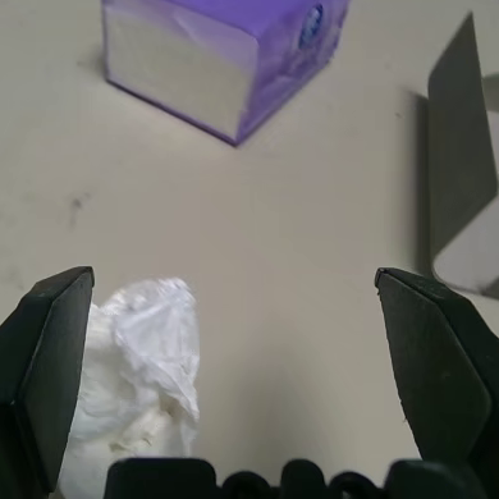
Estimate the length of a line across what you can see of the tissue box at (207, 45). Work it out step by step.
Physical span ≈ 14.6 cm
Edges: (105, 45), (337, 45)
Span in pixels = 337 - 105 = 232 px
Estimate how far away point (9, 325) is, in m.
0.091
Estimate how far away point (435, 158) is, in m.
0.258
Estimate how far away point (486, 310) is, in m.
0.221
